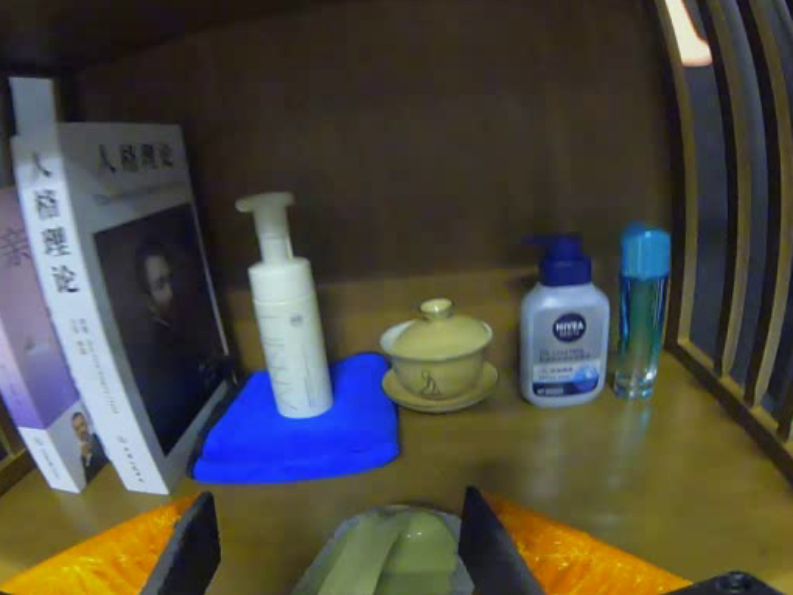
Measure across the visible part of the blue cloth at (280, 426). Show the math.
Actual size ≈ 13.1 cm
Endpoints: (206, 440), (394, 406)
Size in the image = sqrt((394 - 206)^2 + (440 - 406)^2) = 191 px
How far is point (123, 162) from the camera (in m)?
0.293
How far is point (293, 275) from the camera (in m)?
0.337
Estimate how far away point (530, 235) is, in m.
0.393
